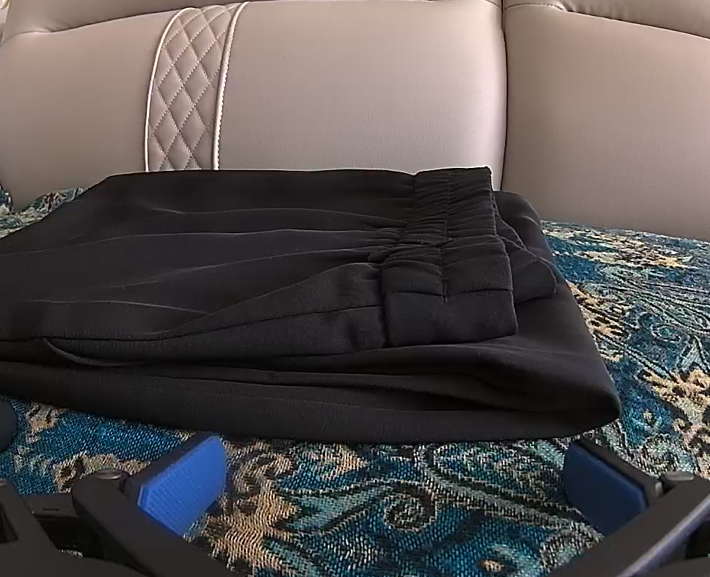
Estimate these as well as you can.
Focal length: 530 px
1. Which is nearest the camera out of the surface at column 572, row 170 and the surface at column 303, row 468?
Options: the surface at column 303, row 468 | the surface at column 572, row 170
the surface at column 303, row 468
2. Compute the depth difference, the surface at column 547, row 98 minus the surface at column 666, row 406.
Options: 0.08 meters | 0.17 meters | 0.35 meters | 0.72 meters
0.35 meters
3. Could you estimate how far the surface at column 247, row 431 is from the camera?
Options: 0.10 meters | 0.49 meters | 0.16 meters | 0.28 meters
0.16 meters
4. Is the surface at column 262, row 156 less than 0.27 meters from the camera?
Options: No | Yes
No
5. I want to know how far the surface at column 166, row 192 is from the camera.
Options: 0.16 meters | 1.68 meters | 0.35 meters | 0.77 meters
0.35 meters
